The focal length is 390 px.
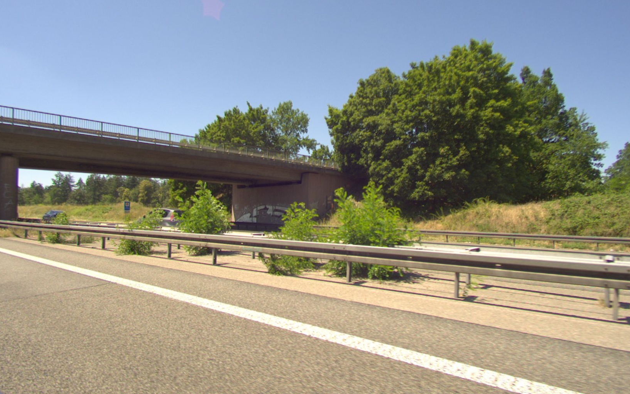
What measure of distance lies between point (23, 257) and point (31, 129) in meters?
15.2

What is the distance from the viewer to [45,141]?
2361 centimetres

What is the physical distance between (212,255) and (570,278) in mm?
9287

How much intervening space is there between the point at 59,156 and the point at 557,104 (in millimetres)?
46308

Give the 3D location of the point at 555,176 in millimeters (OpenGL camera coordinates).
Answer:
(25696, 2177, -42741)

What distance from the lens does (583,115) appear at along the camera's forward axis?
124 feet

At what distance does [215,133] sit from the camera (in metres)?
52.8

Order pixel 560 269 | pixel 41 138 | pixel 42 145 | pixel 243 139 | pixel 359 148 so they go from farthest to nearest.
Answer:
pixel 243 139 → pixel 359 148 → pixel 42 145 → pixel 41 138 → pixel 560 269

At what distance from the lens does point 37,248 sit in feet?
45.7

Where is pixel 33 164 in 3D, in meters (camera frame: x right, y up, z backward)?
(-22.69, 2.60, -30.12)

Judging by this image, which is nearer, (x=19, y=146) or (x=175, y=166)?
(x=19, y=146)

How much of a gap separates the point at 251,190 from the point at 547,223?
3040 centimetres

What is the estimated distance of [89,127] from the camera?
24839mm

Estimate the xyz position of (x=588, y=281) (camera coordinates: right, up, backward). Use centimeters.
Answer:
(348, -105, -509)

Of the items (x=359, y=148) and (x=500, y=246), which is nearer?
(x=500, y=246)

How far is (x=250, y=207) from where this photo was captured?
151ft

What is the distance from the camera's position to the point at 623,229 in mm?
22517

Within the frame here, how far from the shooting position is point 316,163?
1616 inches

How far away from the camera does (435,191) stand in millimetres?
31296

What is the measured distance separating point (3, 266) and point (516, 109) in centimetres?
3657

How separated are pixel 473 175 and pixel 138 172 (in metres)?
29.9

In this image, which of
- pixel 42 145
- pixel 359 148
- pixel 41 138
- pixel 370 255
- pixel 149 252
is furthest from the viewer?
pixel 359 148

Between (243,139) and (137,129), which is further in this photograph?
(243,139)
